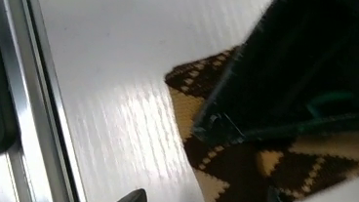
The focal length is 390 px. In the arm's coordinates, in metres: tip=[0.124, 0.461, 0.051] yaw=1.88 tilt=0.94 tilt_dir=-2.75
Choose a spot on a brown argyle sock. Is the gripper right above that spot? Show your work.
Brown argyle sock: at (235, 188)
Where the gripper would land: (214, 196)
Error right in the picture ≈ 0.009 m
Error up in the picture ≈ 0.003 m
Picture right, in the arm's axes = (cos(yaw), sin(yaw)) = (cos(1.88), sin(1.88)) = (-0.304, 0.953)
Picture up, in the arm's axes = (-sin(yaw), cos(yaw)) = (-0.953, -0.304)
Move = error right × picture right + error up × picture up = 0.009 × (-0.304, 0.953) + 0.003 × (-0.953, -0.304) = (-0.006, 0.008) m
Goal = tip + move = (0.124, 0.461) + (-0.006, 0.008) = (0.118, 0.469) m
Distance to move = √((-0.006)² + 0.008²) = 0.010 m
Lined up (within 0.02 m)? 0.010 < 0.02, so yes
